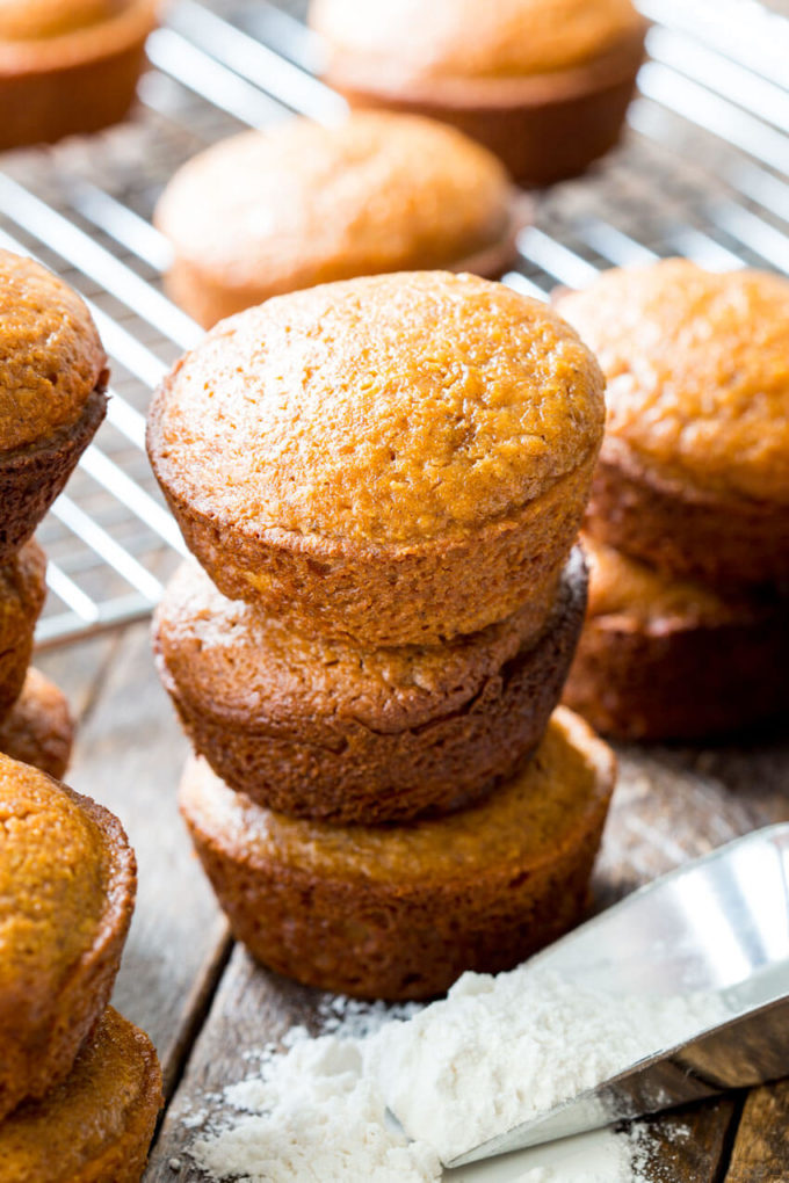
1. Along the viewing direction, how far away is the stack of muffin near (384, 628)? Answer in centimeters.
34.3 centimeters
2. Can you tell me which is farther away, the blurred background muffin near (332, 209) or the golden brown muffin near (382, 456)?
The blurred background muffin
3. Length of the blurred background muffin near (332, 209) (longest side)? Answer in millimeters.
80 millimeters
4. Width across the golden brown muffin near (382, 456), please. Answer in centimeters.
6.6 centimeters
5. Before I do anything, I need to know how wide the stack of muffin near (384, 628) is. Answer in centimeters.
6.5 centimeters
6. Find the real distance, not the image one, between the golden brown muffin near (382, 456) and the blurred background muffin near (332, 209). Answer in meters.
0.184 meters
